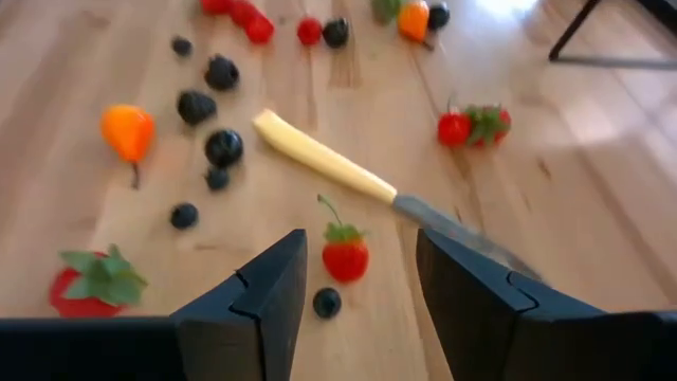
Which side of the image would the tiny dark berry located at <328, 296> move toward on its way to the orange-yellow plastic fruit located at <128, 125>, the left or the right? Left
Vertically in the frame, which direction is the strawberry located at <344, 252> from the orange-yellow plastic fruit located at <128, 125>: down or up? Down
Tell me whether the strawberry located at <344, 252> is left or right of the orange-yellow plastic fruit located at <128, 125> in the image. Right
